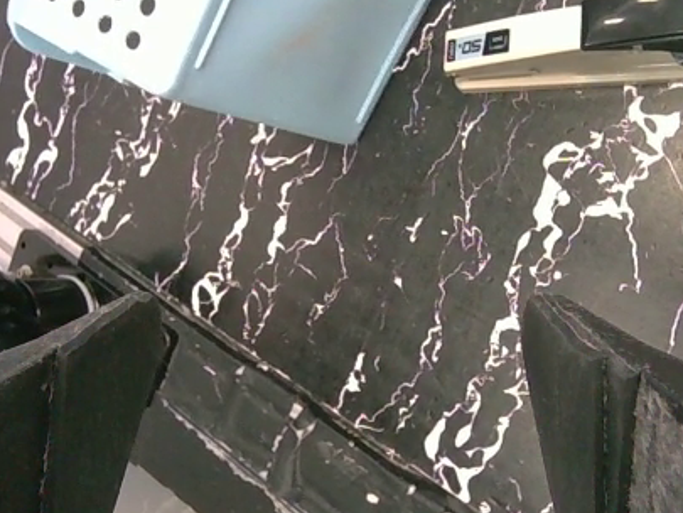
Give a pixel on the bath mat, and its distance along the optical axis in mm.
The camera can't see the bath mat from here.
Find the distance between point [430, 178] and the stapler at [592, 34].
Looks like 131 millimetres.
